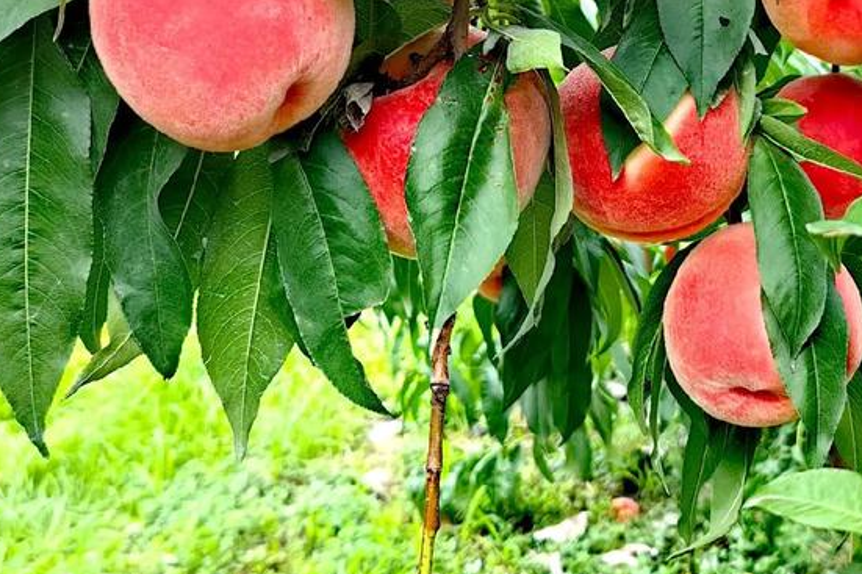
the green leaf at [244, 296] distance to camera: 65.3 centimetres
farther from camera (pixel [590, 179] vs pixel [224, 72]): Pixel [590, 179]
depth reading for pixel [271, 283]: 65.4 centimetres
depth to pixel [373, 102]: 66.7 centimetres
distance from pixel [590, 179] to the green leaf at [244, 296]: 12.4 centimetres
